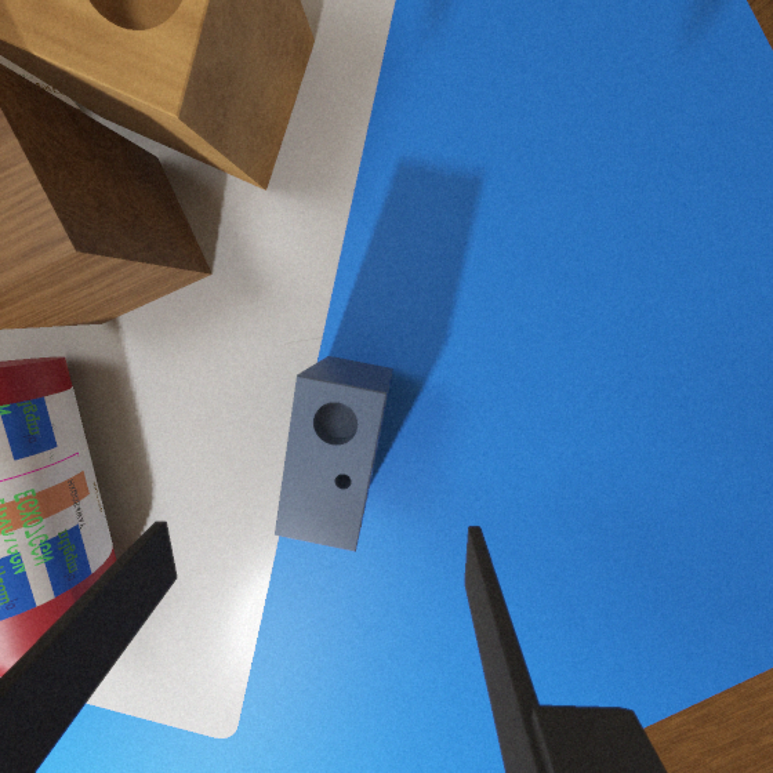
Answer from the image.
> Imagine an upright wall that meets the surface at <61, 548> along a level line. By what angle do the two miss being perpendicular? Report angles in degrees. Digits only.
73
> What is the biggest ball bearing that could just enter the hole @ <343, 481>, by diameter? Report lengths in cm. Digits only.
0.6
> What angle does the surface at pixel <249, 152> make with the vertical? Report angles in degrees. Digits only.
0
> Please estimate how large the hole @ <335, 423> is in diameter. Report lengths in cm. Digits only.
1.7
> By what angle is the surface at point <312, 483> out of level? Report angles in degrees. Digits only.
0
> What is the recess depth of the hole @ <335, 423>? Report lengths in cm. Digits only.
0.8
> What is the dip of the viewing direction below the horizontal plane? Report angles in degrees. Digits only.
78
